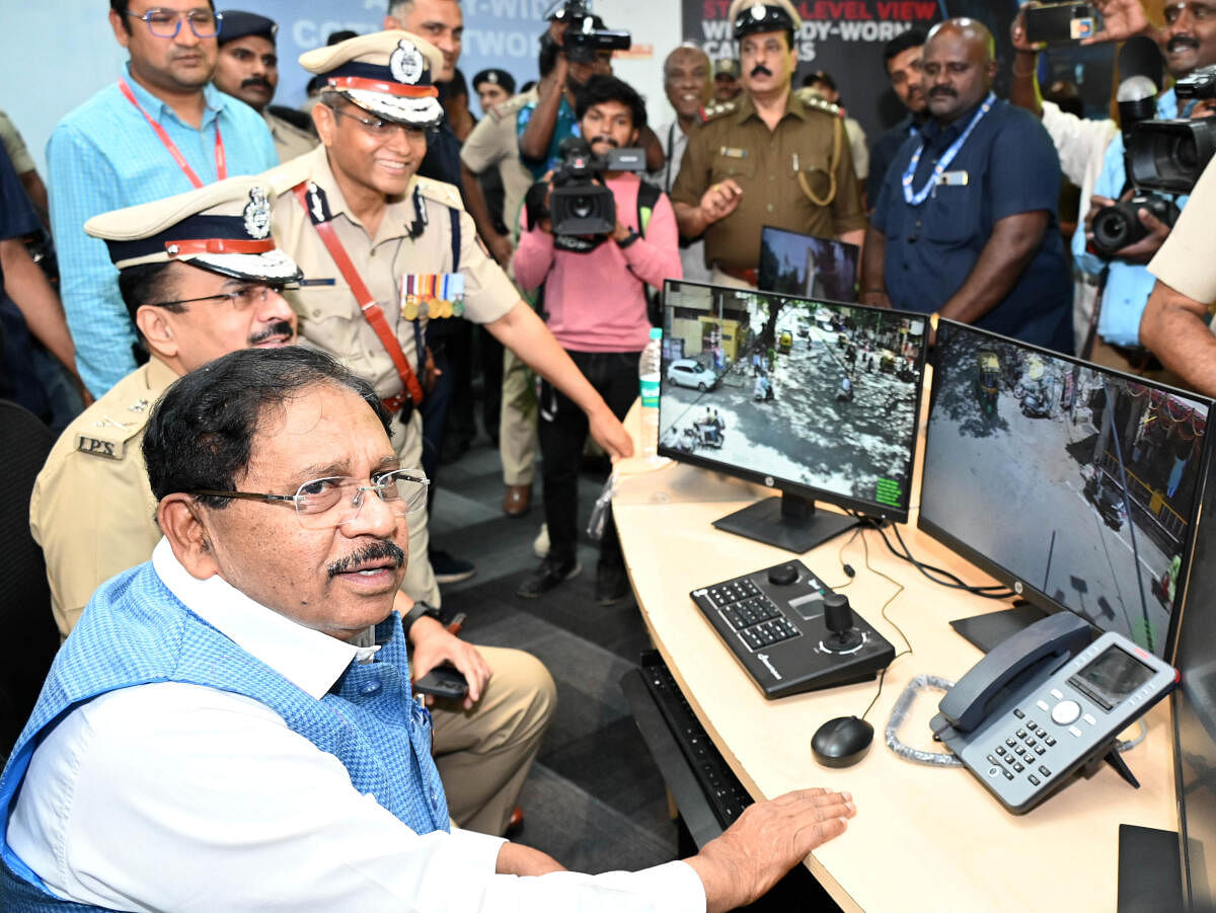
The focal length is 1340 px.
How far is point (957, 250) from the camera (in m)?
3.243
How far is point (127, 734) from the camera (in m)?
1.277
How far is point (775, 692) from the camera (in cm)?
169.1
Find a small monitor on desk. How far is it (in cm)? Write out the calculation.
Location: (1064, 481)
Edge pixels: (937, 328), (1175, 620)
Span in the image = sqrt((1175 - 937)**2 + (620 - 328)**2) = 377 px
Real span ~ 46.9 cm
Distance from the camera = focal length * real span / span in the image = 1340 * 46.9 / 377 = 166.7 cm
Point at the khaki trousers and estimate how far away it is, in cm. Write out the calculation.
Location: (419, 519)
Edge pixels: (413, 409), (424, 600)
Span in the image = sqrt((424 - 413)**2 + (600 - 409)**2) = 191 px
Real span ~ 35.8 cm
Distance from the camera = focal length * real span / span in the image = 1340 * 35.8 / 191 = 251.2 cm
